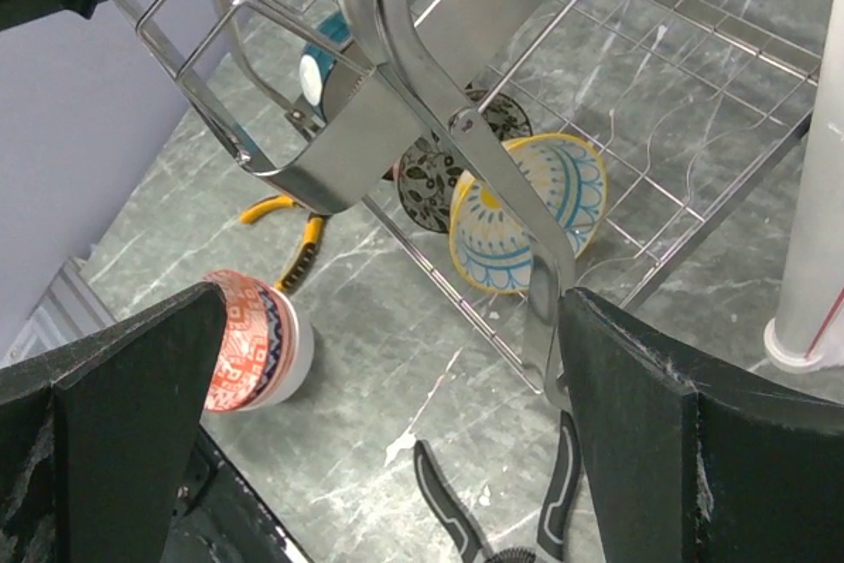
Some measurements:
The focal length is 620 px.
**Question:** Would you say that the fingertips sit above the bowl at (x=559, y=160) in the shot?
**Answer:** no

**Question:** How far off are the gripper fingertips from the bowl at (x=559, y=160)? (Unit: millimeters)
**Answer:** 306 mm

